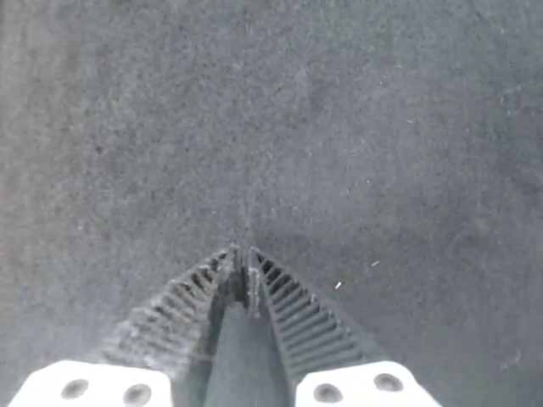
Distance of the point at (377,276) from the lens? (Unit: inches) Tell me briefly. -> The point at (377,276) lies at roughly 5.3 inches from the camera.
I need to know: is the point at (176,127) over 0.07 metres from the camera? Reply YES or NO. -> YES
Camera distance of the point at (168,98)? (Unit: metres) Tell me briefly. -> Looking through the camera, the point at (168,98) is about 0.137 metres away.
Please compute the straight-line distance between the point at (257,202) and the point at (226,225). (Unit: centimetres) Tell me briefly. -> The distance of the point at (257,202) from the point at (226,225) is about 1.4 centimetres.
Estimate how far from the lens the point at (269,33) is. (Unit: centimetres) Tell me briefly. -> The camera is separated from the point at (269,33) by 14.0 centimetres.
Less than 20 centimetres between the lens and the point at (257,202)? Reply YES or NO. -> YES
